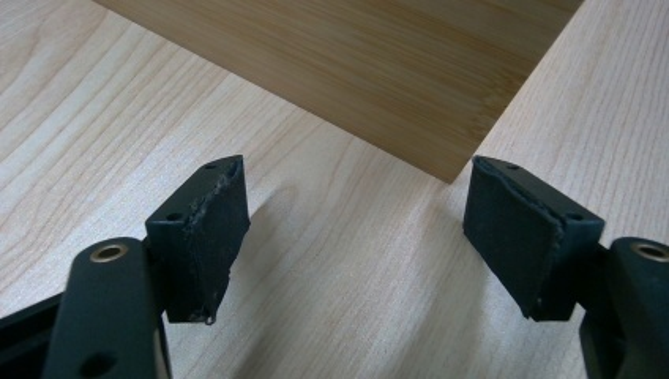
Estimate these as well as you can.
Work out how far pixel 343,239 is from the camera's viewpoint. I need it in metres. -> 0.102 metres
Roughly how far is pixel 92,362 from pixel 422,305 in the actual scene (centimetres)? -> 7.6 centimetres
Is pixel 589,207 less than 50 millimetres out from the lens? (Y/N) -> N
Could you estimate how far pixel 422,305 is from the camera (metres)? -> 0.095 metres
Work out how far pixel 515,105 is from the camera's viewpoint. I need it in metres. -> 0.127 metres
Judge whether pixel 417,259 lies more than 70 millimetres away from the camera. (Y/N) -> Y
